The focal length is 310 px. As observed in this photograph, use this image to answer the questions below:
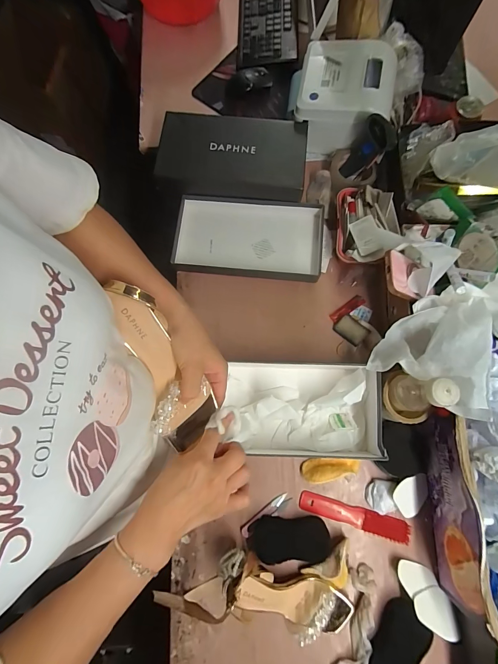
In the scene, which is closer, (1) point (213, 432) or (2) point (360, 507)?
(1) point (213, 432)

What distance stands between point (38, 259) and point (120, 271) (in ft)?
0.457

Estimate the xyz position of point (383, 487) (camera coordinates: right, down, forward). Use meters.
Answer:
(0.235, 0.272, 0.539)

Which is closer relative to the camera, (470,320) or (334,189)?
(470,320)

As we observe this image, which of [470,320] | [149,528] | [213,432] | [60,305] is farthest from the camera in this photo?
[470,320]

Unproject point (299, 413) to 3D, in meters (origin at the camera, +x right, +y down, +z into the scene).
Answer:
(0.090, 0.147, 0.551)

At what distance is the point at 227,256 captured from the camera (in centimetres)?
66.1

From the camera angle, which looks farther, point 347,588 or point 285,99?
point 285,99

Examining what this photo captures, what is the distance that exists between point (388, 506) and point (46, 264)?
1.975 ft

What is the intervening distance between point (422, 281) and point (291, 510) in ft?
1.486

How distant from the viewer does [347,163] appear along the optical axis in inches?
26.75

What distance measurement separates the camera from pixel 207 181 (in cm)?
60.0

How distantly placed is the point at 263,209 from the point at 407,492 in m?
0.609

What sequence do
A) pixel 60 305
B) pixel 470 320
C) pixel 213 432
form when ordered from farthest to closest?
pixel 470 320 → pixel 213 432 → pixel 60 305

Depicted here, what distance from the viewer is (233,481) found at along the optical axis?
1.139ft

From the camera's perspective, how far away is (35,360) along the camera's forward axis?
20.5cm

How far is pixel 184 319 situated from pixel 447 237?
451mm

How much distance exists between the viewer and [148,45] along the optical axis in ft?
2.590

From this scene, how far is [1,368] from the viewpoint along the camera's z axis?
18.7 centimetres

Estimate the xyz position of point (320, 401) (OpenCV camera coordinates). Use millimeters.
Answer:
(126, 123, 542)

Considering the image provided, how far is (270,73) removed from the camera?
2.377ft

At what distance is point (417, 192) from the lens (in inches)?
25.01

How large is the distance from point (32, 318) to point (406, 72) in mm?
902
